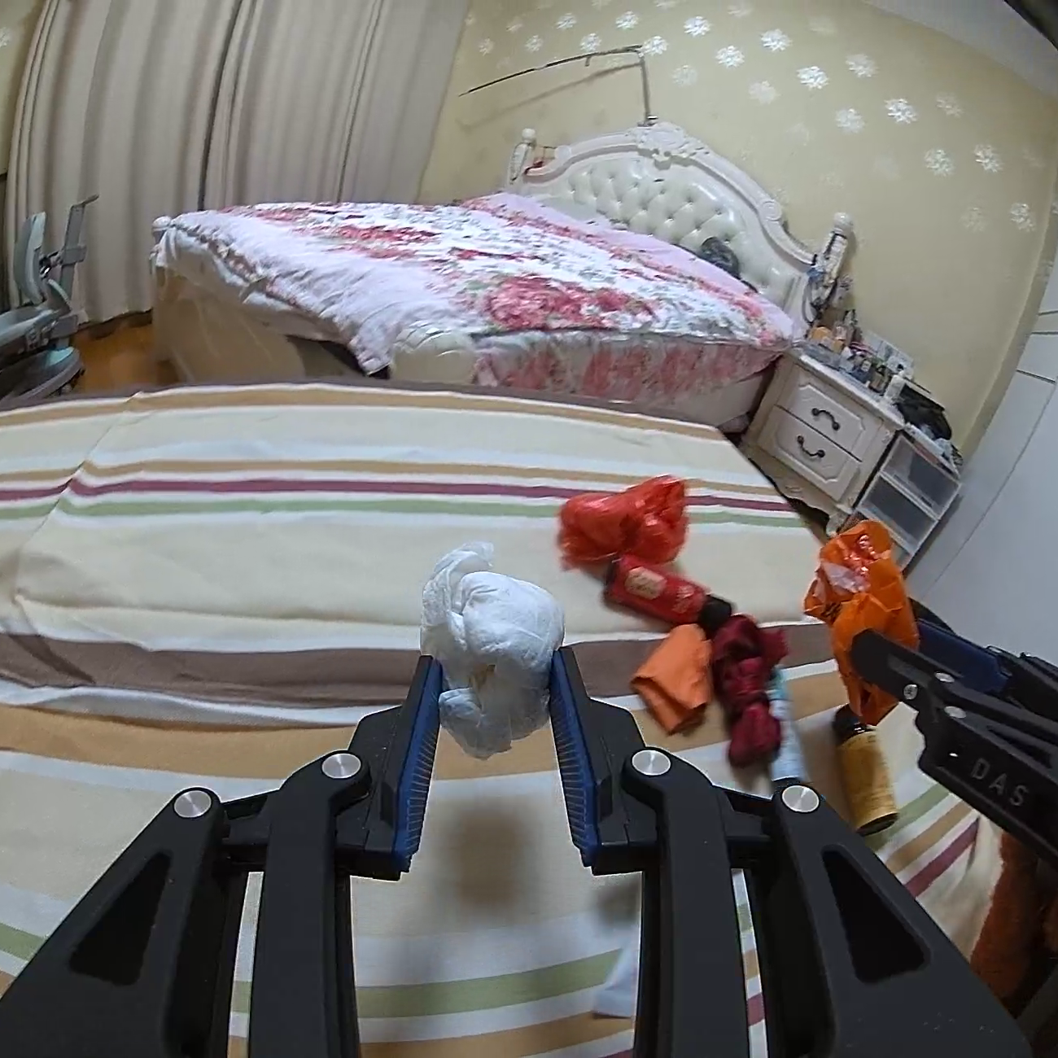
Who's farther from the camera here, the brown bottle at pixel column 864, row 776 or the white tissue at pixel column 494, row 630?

Probably the brown bottle.

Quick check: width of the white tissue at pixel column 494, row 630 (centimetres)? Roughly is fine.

3 cm wide.

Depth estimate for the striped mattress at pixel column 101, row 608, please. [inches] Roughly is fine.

Estimated at 7 in.

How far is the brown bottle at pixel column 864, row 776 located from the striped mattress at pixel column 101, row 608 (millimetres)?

It's about 375 mm.

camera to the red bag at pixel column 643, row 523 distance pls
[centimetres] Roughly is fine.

Its depth is about 27 cm.

